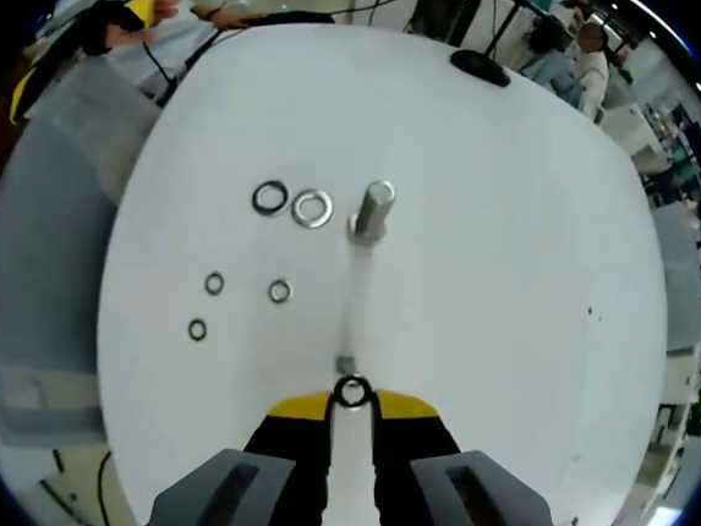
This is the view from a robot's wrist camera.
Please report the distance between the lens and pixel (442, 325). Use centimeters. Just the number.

20.6

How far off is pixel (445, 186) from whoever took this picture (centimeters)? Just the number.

24.0

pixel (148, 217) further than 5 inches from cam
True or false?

true

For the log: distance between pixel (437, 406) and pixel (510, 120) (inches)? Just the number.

15.3

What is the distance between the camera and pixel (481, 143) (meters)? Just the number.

0.265

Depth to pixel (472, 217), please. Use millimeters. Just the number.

236

